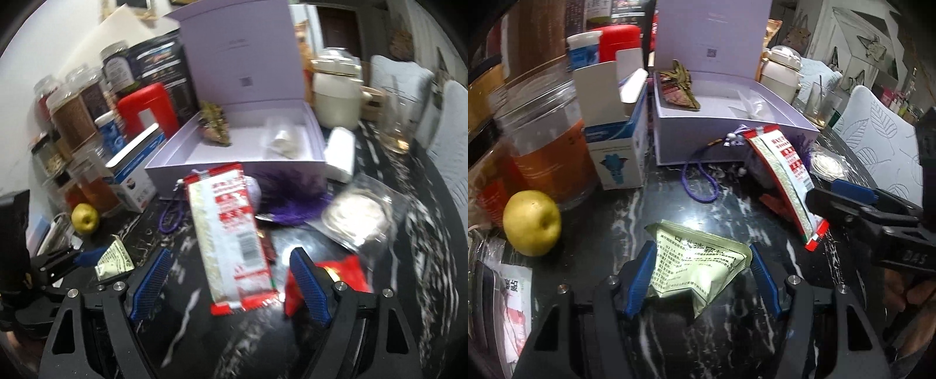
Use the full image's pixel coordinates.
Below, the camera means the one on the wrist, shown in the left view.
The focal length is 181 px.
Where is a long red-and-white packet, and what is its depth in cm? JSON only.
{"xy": [230, 242], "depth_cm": 14.8}
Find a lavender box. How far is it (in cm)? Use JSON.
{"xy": [282, 170], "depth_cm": 16.9}
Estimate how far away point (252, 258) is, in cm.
14.1
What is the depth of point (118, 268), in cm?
14.4
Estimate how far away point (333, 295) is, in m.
0.066
